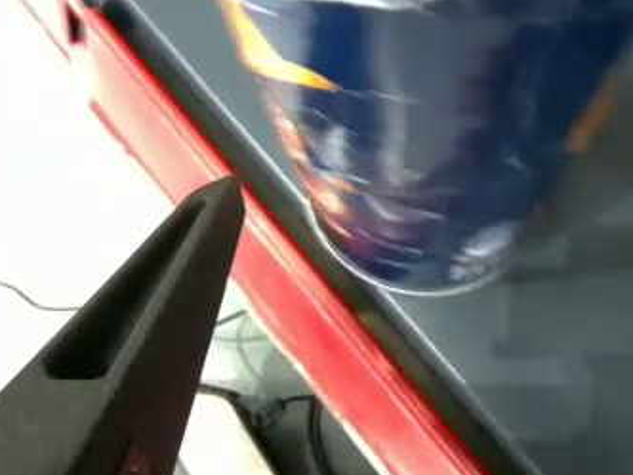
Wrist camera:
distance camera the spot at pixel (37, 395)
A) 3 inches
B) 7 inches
A
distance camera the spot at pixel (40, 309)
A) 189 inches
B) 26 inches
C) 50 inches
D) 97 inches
C
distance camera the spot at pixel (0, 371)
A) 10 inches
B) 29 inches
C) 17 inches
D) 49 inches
D
